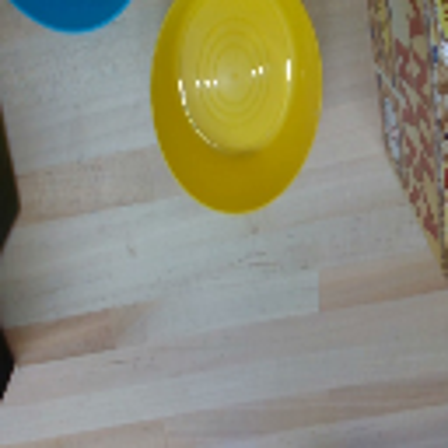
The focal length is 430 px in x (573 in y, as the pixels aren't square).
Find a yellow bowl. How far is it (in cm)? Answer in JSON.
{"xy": [236, 85], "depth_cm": 32.9}
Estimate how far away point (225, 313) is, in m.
0.41
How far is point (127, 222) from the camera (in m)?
0.37
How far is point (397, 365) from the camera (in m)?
0.43
